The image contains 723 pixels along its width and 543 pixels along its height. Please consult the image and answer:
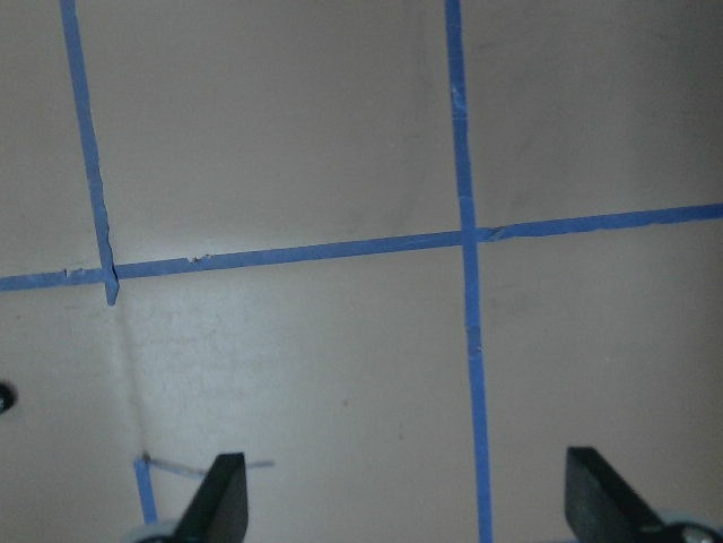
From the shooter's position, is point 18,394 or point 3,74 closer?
point 3,74

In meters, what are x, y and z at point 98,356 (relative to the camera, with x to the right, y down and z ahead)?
(-0.187, 0.060, 0.371)

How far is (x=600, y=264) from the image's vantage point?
1.180ft

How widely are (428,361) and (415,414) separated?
0.134 feet

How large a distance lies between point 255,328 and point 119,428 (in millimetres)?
126

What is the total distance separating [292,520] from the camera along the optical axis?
1.283ft

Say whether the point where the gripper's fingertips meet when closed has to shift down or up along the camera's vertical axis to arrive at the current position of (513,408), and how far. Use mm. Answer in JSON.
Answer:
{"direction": "down", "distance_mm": 41}

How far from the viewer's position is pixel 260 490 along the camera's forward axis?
0.387 m

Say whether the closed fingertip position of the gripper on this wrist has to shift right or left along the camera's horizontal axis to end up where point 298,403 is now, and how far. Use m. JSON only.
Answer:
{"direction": "left", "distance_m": 0.058}

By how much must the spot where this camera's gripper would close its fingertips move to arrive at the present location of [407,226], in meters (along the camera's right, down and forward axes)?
(0.018, -0.088, 0.196)

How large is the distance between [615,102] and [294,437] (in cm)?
31.7

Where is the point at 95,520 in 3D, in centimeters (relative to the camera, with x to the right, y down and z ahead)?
(-20.1, 18.7, 39.2)

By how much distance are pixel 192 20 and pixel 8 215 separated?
0.594ft

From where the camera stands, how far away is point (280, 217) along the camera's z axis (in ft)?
1.165

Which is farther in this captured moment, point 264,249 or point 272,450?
point 272,450

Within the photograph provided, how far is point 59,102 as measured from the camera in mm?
344

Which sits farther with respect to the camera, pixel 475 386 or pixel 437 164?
pixel 475 386

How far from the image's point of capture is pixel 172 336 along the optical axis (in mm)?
369

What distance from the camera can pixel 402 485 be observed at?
386mm

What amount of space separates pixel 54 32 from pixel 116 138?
0.250ft

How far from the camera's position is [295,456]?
38.3 centimetres

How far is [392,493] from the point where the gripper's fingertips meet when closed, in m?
0.251

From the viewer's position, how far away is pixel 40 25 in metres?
0.336

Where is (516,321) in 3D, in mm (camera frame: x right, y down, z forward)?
(107, 35, 366)

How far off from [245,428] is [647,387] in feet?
0.948
